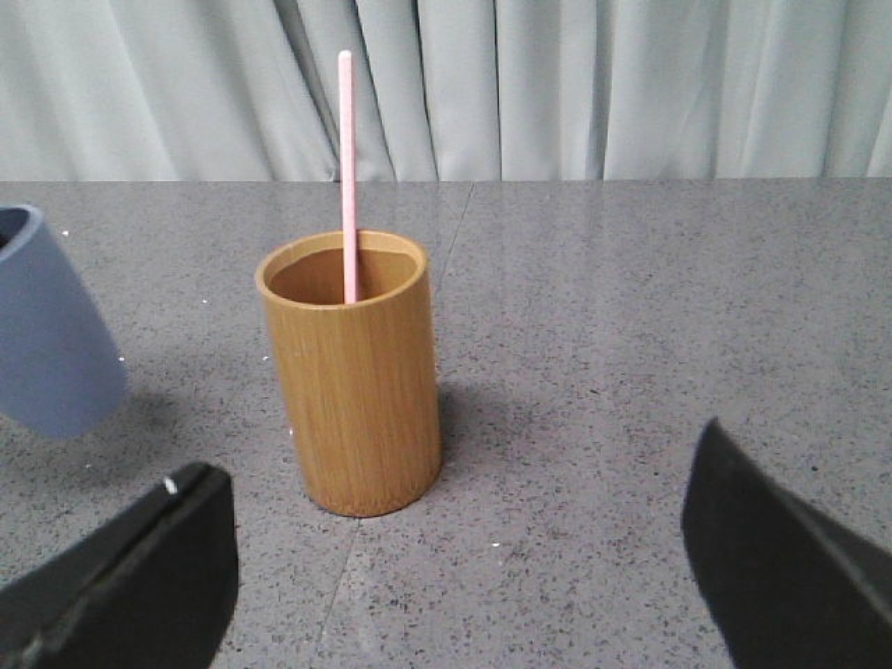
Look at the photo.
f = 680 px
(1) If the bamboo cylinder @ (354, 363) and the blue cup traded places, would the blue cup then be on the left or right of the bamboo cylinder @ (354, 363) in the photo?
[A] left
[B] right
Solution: [B] right
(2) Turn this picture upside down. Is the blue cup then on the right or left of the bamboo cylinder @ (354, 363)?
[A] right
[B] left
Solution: [A] right
